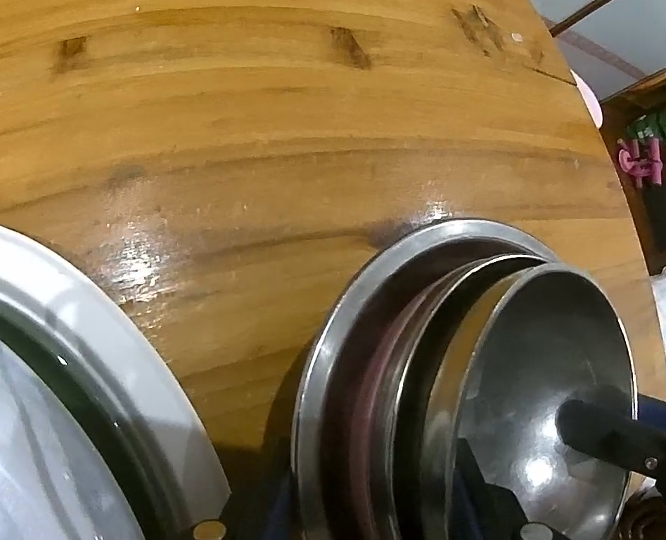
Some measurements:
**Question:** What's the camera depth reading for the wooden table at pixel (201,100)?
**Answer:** The wooden table at pixel (201,100) sits about 6.7 inches away.

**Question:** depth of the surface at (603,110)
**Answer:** The surface at (603,110) sits about 70.8 inches away.

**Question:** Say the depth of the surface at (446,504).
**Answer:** The camera is 3.3 inches from the surface at (446,504).

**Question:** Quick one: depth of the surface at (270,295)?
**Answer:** It's 6.3 inches away.

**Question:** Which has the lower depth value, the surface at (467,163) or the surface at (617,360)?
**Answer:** That's the surface at (617,360).

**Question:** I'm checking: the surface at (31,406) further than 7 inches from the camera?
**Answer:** no

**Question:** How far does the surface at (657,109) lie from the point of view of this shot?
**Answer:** That's 69.9 inches.

